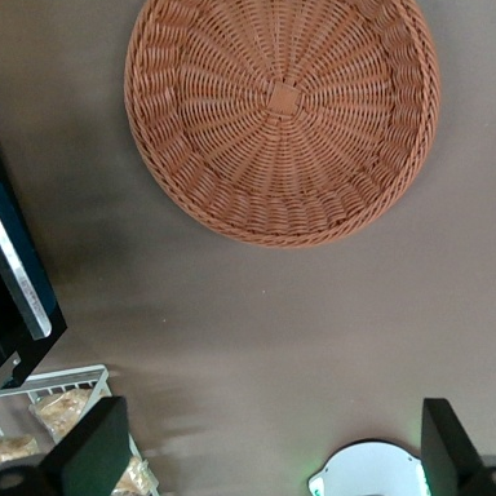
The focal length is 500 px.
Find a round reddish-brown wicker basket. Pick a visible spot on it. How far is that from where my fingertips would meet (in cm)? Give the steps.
Where the fingertips would meet: at (278, 406), depth ~ 16.3 cm
Round reddish-brown wicker basket: at (282, 71), depth ~ 49.0 cm
Forward = object depth - fingertip depth = 49.0 - 16.3 = 32.7 cm
Right of the fingertips ~ -2.1 cm
Down from the fingertips ~ -22.3 cm
Straight-line distance = sqrt(forward**2 + right**2 + down**2) = sqrt(32.7**2 + (-2.1)**2 + (-22.3)**2) = 39.6 cm
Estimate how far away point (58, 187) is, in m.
0.558
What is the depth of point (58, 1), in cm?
47.5
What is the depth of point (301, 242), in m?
0.528
